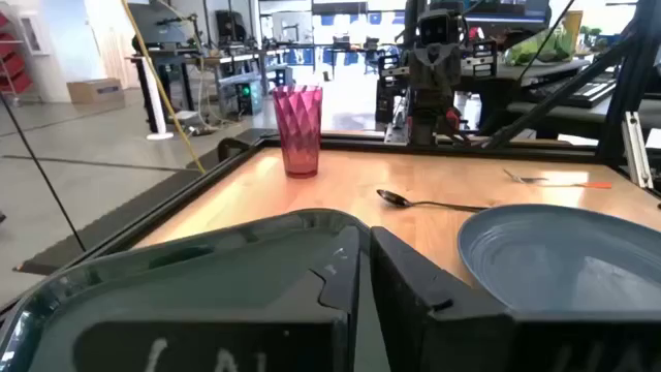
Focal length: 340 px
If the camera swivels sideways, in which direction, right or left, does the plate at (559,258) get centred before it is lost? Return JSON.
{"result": "right"}

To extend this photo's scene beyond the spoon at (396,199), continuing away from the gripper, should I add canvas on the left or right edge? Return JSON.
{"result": "right"}

